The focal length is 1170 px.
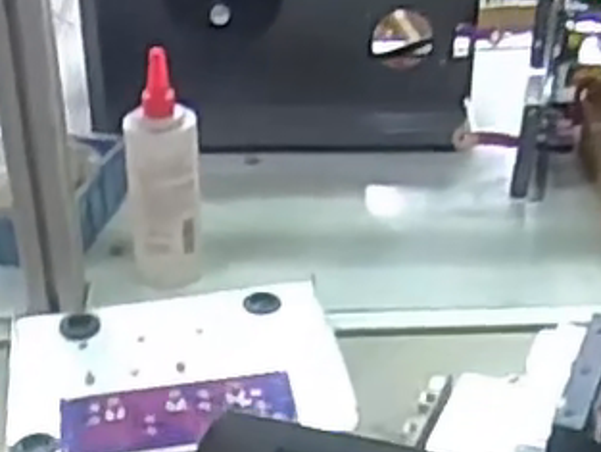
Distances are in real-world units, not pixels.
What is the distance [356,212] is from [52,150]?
0.308 metres

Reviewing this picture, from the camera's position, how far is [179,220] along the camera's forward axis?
2.806 ft

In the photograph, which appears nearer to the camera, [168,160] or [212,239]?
[168,160]

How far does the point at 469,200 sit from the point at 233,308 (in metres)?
0.329

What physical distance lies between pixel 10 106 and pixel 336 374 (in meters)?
0.284

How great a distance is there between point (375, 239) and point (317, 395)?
31.6cm

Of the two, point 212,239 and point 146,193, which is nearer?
point 146,193

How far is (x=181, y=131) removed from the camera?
2.749ft

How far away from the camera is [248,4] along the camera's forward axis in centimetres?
107.0

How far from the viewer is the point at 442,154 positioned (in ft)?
3.511

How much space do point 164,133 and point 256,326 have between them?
0.174m

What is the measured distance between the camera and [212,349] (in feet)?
2.364

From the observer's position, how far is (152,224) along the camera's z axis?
0.848 meters

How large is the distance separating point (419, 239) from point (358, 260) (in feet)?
0.190

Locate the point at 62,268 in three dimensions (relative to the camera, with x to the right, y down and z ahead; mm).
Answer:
(-171, 30, 836)

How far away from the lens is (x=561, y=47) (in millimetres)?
1030

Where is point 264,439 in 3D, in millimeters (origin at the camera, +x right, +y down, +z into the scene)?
(-15, 86, 469)

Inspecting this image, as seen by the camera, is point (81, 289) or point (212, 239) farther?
point (212, 239)

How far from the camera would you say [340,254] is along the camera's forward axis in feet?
3.156

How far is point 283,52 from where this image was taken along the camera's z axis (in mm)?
1075

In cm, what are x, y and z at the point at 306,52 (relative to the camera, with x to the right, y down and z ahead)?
(0.4, -15.6, 107.7)
